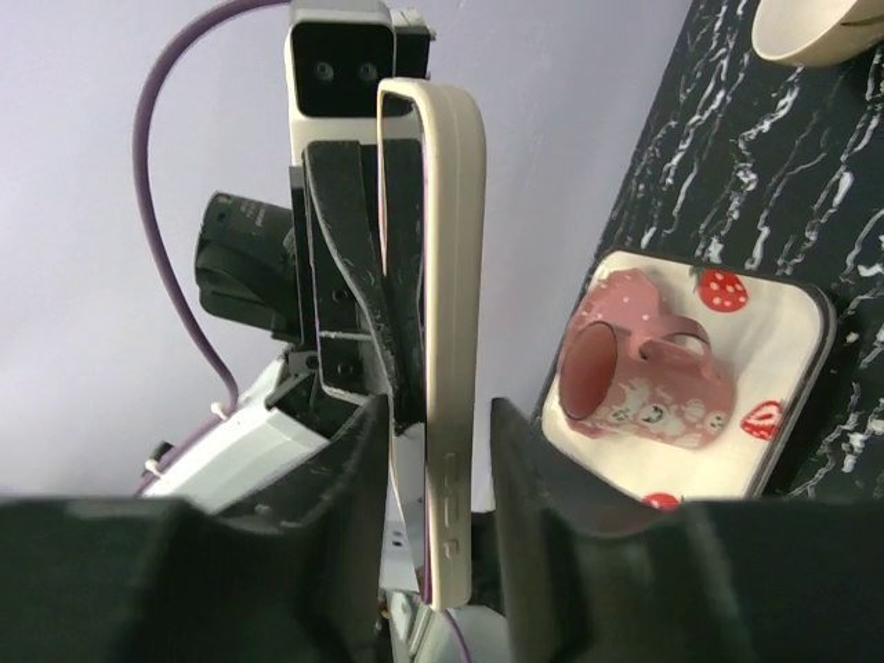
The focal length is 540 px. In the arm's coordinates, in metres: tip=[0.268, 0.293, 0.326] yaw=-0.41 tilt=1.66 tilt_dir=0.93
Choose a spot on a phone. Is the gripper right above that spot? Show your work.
Phone: pixel (431, 120)
Spot straight below the gripper: right of the picture
Error right in the picture ≈ 0.069 m (measured in the arm's xy plane; from this camera angle, the point appears left of the landing spot)
Error up in the picture ≈ 0.005 m
Picture right, in the arm's axes = (cos(yaw), sin(yaw)) = (cos(-0.41), sin(-0.41)) = (0.917, -0.399)
Picture up, in the arm's axes = (-sin(yaw), cos(yaw)) = (0.399, 0.917)
Move = error right * picture right + error up * picture up = 0.069 * (0.917, -0.399) + 0.005 * (0.399, 0.917) = (0.065, -0.023) m
Target = tip + move = (0.268, 0.293) + (0.065, -0.023) = (0.333, 0.270) m
Length of the move = sqrt(0.065^2 + (-0.023)^2) = 0.069 m
Lined up (within 0.02 m)? 0.069 >= 0.02, so no
